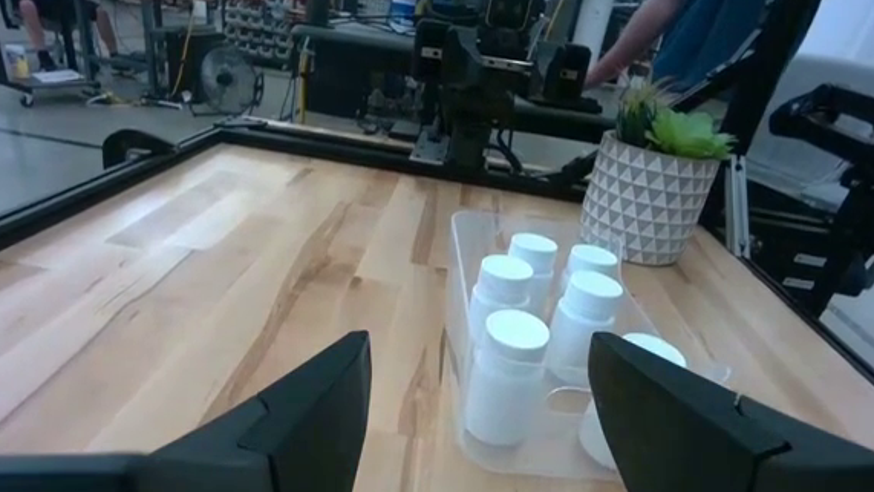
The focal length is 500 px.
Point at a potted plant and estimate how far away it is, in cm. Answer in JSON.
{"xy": [663, 152], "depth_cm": 61.8}
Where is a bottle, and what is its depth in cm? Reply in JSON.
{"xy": [533, 247], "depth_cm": 38.5}
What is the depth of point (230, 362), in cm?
33.9
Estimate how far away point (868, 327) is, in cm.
240.2
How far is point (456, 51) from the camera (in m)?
0.631
